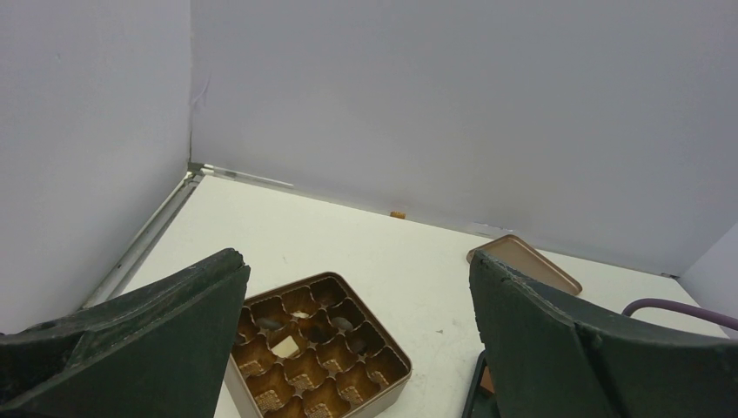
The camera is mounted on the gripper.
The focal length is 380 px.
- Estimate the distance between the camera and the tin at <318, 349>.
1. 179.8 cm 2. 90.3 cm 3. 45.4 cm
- 3. 45.4 cm
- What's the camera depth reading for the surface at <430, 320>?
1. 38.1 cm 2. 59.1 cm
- 2. 59.1 cm
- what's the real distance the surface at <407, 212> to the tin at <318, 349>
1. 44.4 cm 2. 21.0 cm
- 1. 44.4 cm
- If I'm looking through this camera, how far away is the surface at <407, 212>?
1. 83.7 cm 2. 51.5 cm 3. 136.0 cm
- 1. 83.7 cm
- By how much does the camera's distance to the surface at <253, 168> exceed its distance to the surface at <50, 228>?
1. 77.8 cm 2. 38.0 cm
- 2. 38.0 cm
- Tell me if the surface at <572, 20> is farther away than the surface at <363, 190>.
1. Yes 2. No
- 2. No
